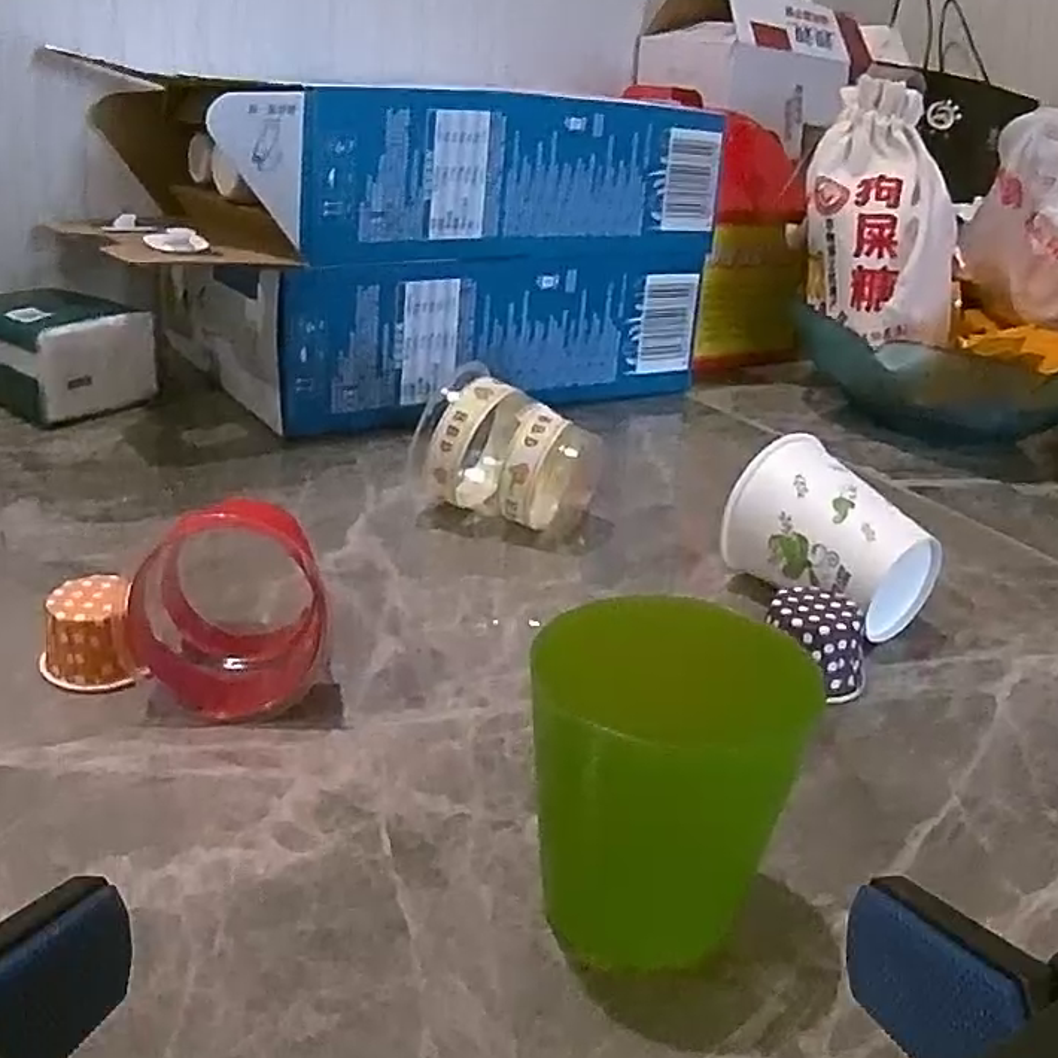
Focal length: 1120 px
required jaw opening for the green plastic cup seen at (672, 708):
6.1 centimetres
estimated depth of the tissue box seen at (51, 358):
61.3 centimetres
